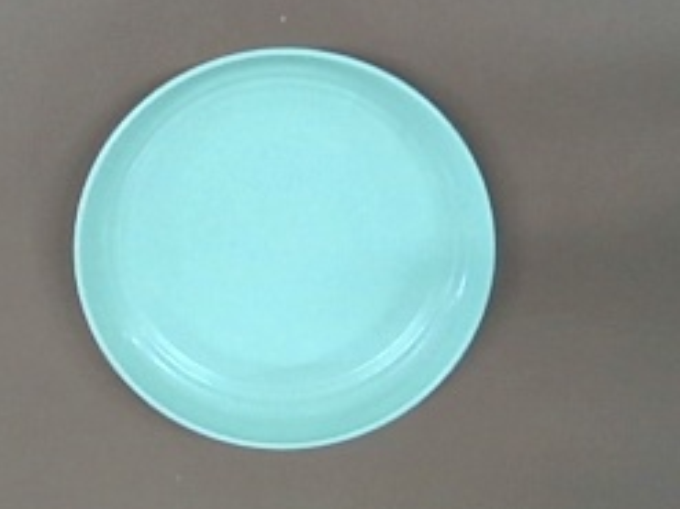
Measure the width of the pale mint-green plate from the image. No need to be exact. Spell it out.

Twenty centimetres.

